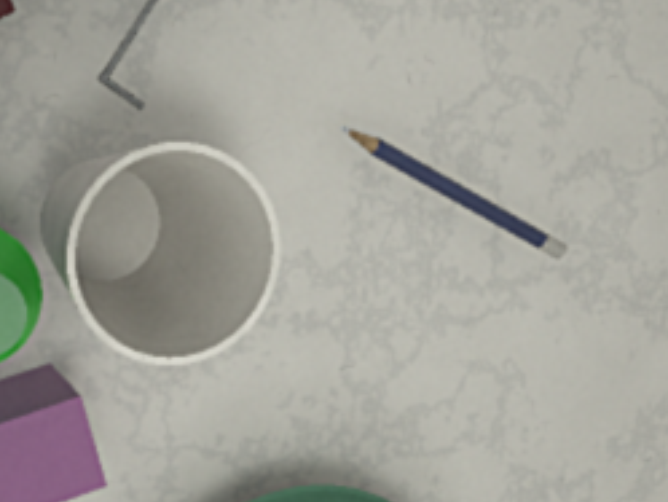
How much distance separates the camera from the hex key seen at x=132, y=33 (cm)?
51.3
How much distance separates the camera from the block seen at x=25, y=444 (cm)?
45.7
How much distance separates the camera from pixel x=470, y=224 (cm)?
60.8
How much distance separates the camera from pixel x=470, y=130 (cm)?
60.0
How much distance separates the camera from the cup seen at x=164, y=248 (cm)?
52.1
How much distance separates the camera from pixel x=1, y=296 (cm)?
38.6
